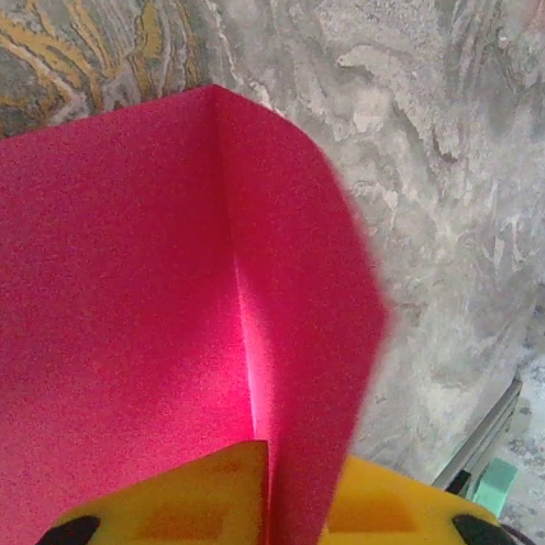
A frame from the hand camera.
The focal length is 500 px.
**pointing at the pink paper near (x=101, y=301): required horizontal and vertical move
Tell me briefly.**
3.5 cm left and 2.5 cm up, roughly.

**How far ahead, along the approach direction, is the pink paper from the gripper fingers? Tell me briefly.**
Something like 1.9 cm.

